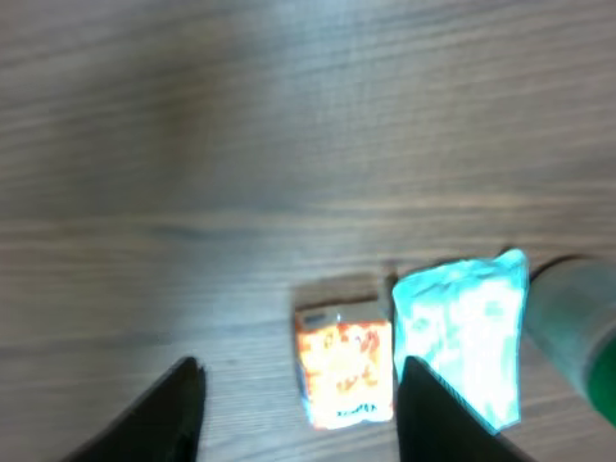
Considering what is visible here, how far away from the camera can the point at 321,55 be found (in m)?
0.191

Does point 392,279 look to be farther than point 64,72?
Yes

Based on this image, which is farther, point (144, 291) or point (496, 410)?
point (496, 410)

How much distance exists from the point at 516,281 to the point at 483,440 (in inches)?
7.85

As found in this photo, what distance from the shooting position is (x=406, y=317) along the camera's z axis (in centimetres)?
23.4

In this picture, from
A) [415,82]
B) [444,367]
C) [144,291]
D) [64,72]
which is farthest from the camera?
[444,367]

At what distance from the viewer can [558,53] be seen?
0.205 m

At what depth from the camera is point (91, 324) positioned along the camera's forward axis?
0.750ft

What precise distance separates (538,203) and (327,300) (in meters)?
0.132

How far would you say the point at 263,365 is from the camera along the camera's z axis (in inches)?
10.12

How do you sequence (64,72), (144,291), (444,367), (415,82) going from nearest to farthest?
1. (64,72)
2. (415,82)
3. (144,291)
4. (444,367)

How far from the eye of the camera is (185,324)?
237 millimetres

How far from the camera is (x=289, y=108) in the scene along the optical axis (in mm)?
198

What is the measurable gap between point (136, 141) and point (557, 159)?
0.718ft

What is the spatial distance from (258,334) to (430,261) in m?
0.110

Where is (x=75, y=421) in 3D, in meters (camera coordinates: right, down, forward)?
(-0.146, 0.119, 0.254)

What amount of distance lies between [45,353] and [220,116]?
16.9 centimetres

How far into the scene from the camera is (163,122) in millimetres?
192

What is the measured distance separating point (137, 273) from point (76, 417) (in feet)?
0.367

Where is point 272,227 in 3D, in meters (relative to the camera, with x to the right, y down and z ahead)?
(-0.019, -0.002, 0.221)

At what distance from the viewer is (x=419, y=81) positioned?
0.201 meters

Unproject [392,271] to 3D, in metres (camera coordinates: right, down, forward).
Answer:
(0.048, 0.023, 0.242)
